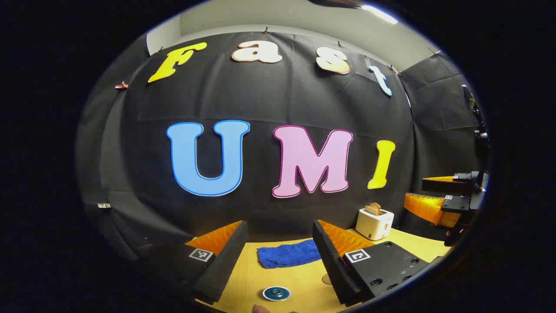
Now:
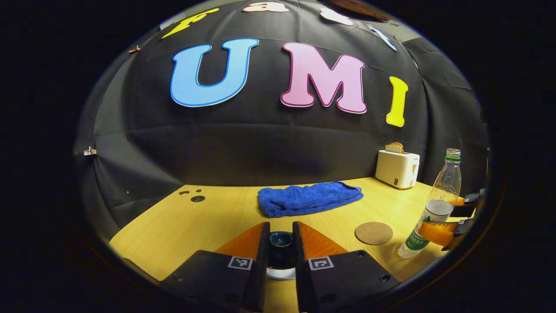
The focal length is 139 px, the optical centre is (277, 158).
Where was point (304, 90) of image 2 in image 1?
[292, 182]
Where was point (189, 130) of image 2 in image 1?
[198, 208]
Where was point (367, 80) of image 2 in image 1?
[352, 155]
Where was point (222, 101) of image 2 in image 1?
[224, 194]
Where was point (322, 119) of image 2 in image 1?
[308, 200]
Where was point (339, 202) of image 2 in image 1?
[317, 258]
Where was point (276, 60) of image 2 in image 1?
[267, 147]
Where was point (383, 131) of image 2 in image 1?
[363, 196]
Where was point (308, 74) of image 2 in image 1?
[296, 166]
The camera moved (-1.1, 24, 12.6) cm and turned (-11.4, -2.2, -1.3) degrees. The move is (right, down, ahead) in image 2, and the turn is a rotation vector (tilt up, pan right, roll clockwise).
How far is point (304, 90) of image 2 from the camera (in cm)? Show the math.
Match in image 1: (292, 182)
Lens distortion: too large to triangulate
Depth by eye ~ 39.1 cm
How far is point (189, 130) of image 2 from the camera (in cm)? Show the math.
Match in image 1: (198, 208)
Lens distortion: too large to triangulate
Depth by eye ~ 40.5 cm
